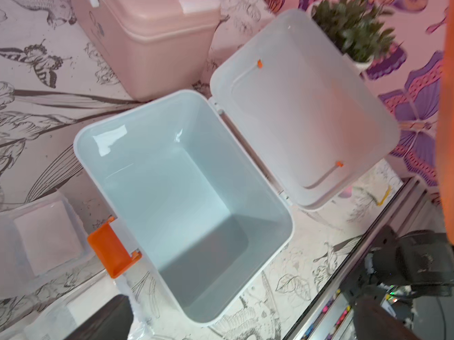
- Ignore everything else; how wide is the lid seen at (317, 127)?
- Somewhere near 23.1 centimetres.
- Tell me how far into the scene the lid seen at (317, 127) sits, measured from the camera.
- Roughly 31.5 centimetres.
